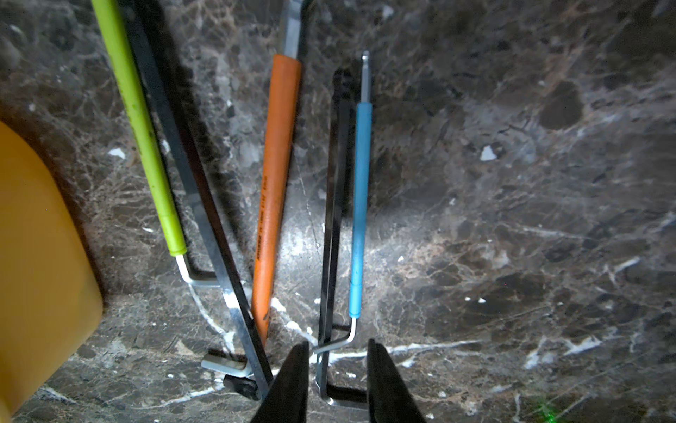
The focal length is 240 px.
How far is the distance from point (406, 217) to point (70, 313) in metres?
0.186

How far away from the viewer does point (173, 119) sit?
0.097m

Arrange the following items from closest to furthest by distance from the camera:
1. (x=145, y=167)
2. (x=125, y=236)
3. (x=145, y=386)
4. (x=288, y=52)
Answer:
(x=288, y=52), (x=145, y=167), (x=125, y=236), (x=145, y=386)

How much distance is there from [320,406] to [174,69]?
225 mm

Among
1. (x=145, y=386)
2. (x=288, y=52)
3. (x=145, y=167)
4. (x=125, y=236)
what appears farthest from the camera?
(x=145, y=386)

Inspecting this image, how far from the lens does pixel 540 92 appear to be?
0.094 m

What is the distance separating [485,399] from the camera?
16.9 centimetres

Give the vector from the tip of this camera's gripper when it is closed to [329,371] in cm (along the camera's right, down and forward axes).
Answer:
(-0.4, 5.4, 7.5)

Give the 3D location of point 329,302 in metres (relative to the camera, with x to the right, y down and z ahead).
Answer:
(-0.003, 0.047, 0.136)

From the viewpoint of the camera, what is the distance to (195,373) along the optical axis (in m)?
0.184

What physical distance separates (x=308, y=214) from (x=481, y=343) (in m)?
0.132

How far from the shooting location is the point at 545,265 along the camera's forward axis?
124 millimetres

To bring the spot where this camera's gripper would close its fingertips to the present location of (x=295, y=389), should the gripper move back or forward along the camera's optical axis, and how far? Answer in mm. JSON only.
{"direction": "back", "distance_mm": 26}

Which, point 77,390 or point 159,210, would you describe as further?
point 77,390

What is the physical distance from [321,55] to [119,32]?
0.080 metres

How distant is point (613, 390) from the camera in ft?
0.508

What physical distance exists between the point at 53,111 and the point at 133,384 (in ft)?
0.651

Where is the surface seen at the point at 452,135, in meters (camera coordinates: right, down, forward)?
(0.051, -0.032, 0.103)

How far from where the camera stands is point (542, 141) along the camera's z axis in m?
0.101

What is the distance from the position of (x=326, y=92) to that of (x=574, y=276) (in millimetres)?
154

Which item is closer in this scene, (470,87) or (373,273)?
(470,87)

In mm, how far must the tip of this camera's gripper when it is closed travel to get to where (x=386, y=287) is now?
53

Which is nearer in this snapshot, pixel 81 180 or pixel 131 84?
pixel 131 84

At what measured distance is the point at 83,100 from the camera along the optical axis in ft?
0.358

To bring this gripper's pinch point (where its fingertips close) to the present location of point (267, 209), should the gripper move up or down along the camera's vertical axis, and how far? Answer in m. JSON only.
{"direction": "up", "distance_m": 0.053}

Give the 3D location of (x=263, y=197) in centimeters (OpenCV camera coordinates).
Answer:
(-3.3, -0.8, 11.0)

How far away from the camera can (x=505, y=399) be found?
0.547 ft
